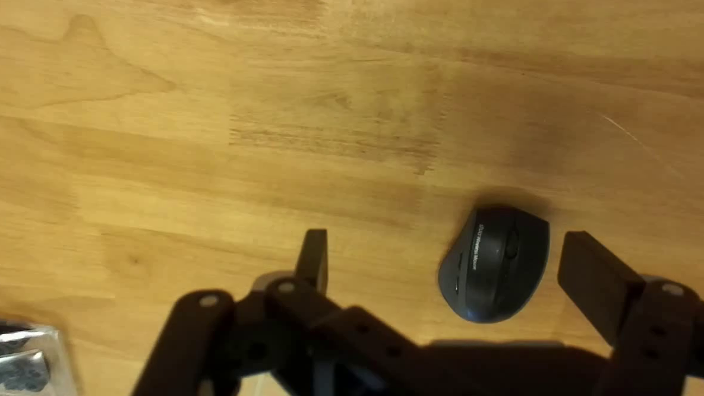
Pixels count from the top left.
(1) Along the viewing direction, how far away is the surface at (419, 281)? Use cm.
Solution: 34.0
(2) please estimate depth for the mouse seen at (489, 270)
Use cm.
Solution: 29.7
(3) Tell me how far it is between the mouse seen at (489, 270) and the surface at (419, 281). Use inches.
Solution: 2.4
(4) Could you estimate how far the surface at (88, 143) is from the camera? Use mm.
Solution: 296
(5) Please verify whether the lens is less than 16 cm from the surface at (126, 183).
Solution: No.
